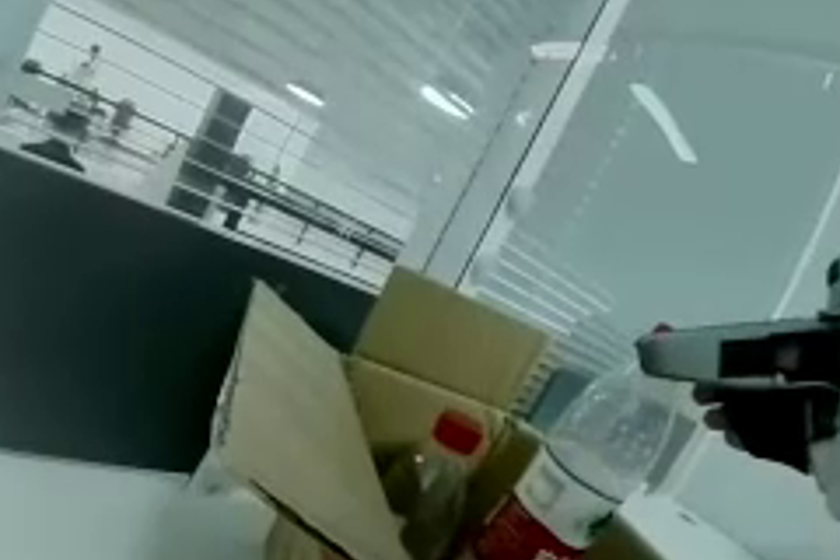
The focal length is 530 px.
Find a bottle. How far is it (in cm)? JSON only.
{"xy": [607, 442], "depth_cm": 28.7}
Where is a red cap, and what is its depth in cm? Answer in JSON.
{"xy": [460, 432], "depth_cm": 34.7}
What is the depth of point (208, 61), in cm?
41.8
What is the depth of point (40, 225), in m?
0.335
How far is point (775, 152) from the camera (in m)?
1.057
